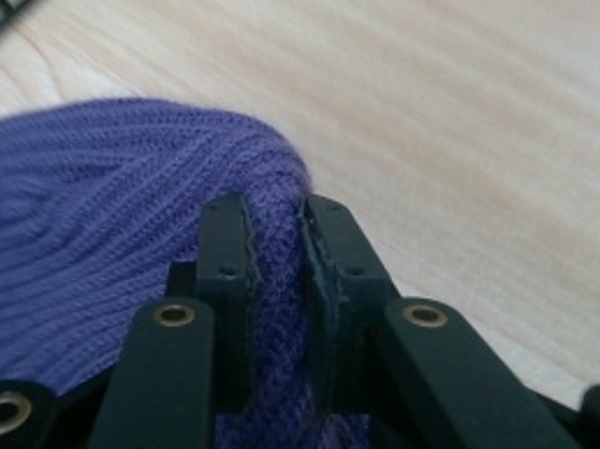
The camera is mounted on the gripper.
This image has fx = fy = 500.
Distance of point (320, 47) relative to the purple beanie @ (26, 274)?
The vector from the purple beanie @ (26, 274) to point (320, 47) has a length of 119 mm.
From where the camera stands, is the purple beanie @ (26, 274) or point (320, 47) closer?
The nearer to the camera, of the purple beanie @ (26, 274) and point (320, 47), is the purple beanie @ (26, 274).
Tell me how far into the scene point (344, 406) sits, measured from the camera.
Point (344, 406) lies at roughly 84 mm from the camera.
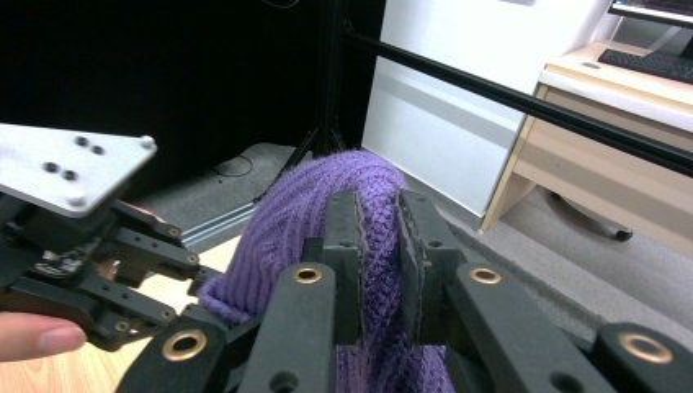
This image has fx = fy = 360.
Distance of point (201, 195) relative to point (595, 287)?
The vector from point (595, 287) to point (201, 195) has a length of 1639 mm.
From where the camera stands, is point (352, 290) or point (44, 246) closer?
The nearer to the camera, of point (352, 290) and point (44, 246), is point (352, 290).
Tell me how far into the scene point (170, 153) sits, measured from the camera.
Point (170, 153) lies at roughly 1426 mm from the camera.
